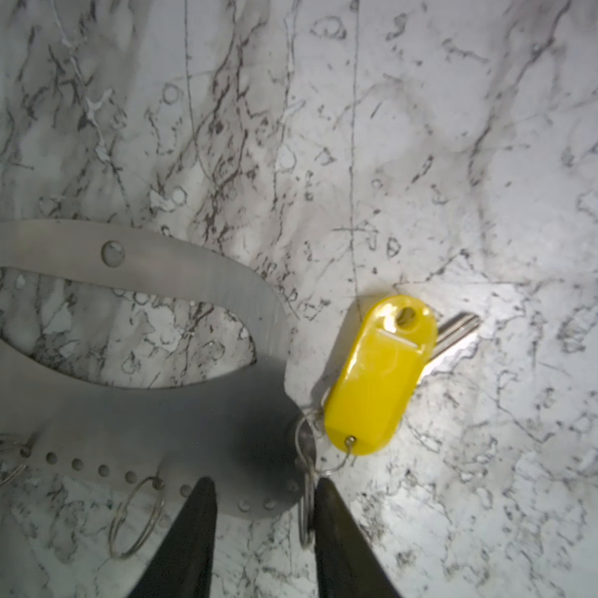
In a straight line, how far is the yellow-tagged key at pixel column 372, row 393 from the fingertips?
4.4 centimeters
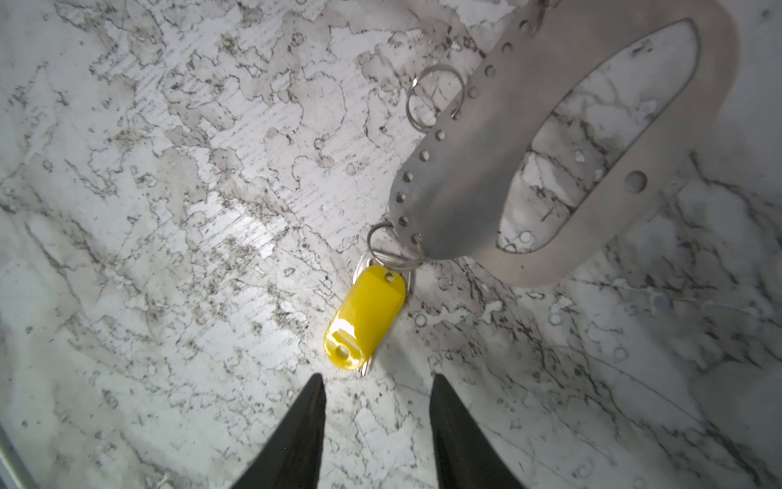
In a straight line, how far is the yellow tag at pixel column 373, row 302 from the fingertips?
3.1 centimeters
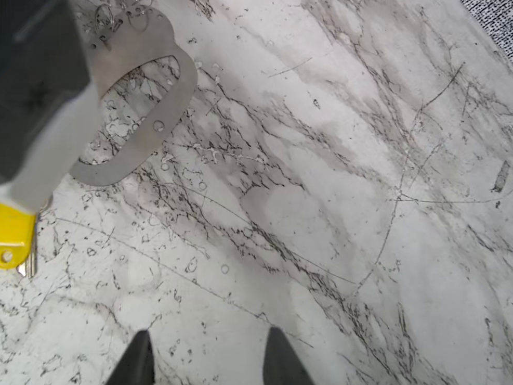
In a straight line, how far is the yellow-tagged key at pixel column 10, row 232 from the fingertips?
15.0 centimeters
